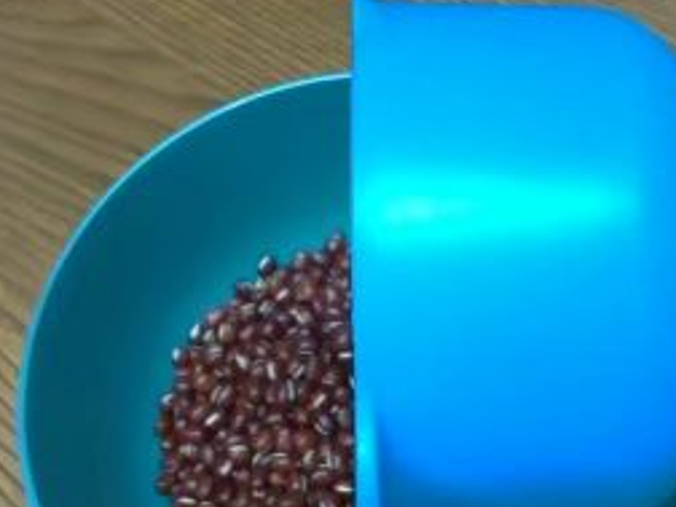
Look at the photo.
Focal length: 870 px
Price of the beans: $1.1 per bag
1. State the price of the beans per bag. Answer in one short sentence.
The beans cost $1.1 per bag.
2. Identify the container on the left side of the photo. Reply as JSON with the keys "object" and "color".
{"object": "bowl", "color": "teal"}
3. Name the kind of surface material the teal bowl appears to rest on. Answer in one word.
Wood
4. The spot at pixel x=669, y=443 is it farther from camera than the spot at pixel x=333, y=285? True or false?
false
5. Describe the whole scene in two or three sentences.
A teal bowl holding a pile of small, shiny, dark reddish-brown beans sits on a brown wood-grain surface. A smooth, bright blue object fills much of the right side of the view and hides part of the bowl.
